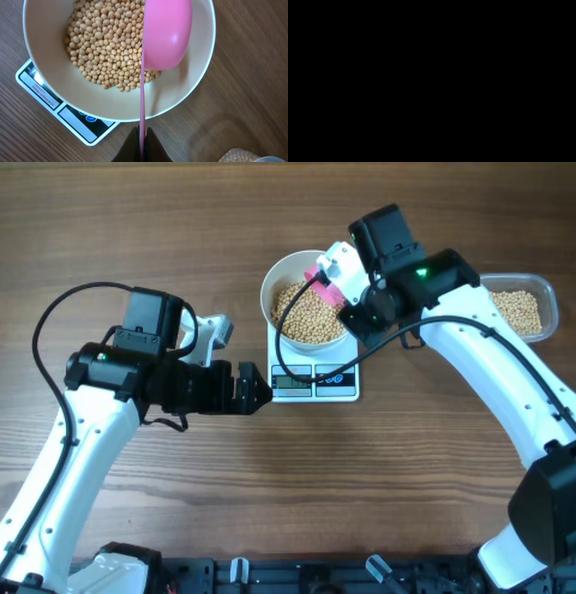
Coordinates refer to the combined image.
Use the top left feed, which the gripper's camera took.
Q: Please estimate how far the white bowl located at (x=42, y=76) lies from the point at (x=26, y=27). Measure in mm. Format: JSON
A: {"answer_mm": 42}
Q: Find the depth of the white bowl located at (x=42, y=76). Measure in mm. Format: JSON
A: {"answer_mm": 122}
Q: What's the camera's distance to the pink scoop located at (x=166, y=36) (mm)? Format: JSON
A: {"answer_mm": 99}
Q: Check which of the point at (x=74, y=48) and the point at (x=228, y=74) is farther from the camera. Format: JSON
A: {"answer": "point at (x=228, y=74)"}
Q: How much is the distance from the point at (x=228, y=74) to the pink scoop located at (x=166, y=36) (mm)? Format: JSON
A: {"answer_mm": 207}
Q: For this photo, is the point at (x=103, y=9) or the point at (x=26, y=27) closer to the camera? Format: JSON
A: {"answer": "point at (x=26, y=27)"}
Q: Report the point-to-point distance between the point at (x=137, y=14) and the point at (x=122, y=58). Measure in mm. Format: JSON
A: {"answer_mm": 55}
